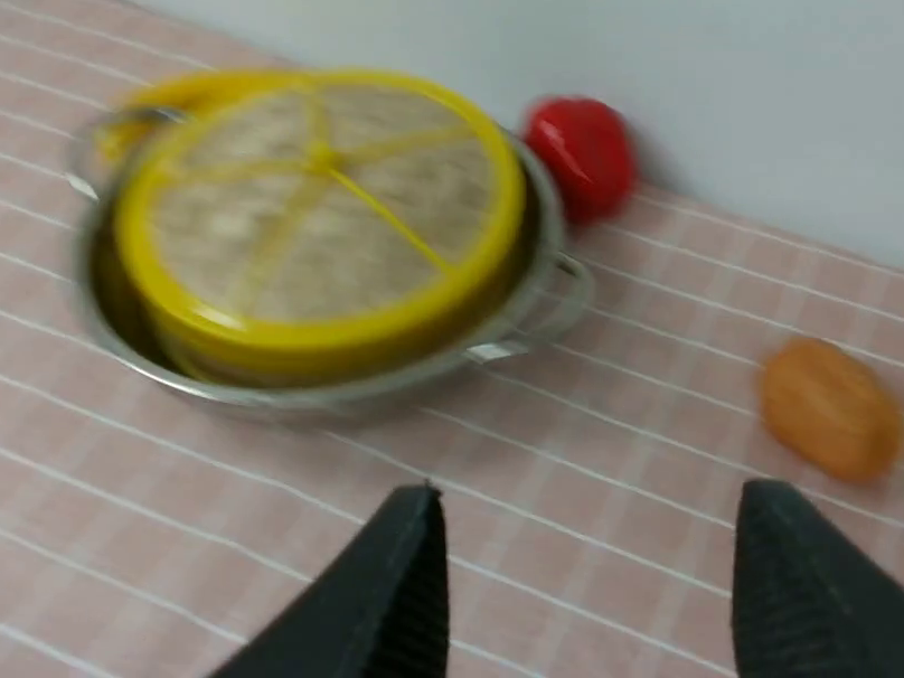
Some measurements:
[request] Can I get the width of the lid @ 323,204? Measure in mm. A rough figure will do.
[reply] roughly 233 mm
